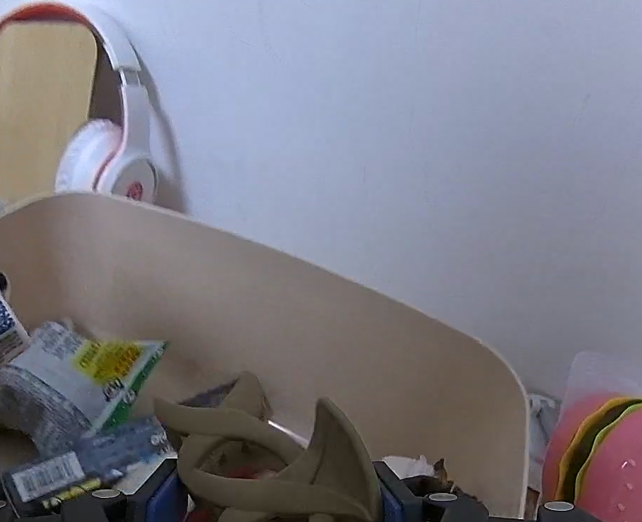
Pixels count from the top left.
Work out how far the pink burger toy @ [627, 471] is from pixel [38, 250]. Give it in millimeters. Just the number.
349
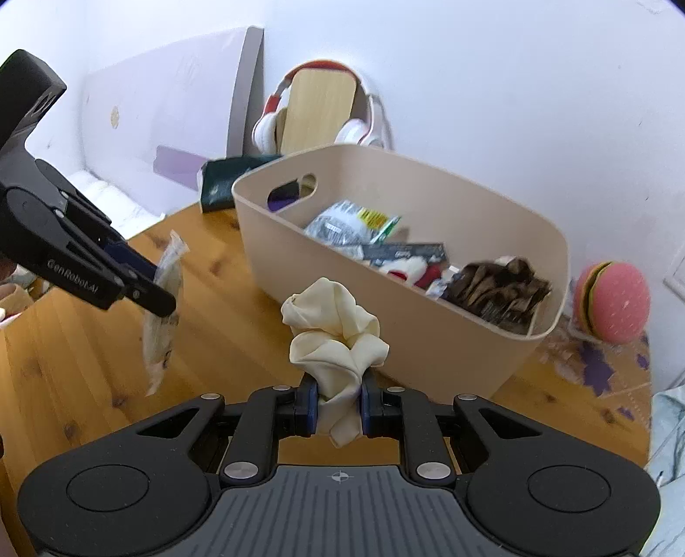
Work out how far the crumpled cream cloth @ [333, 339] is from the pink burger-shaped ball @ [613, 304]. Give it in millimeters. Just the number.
303
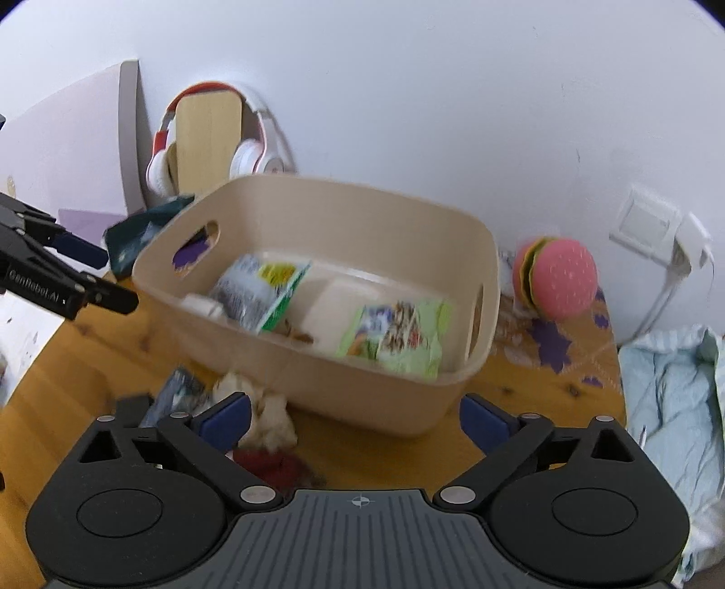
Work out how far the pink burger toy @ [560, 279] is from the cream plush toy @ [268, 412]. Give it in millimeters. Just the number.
297
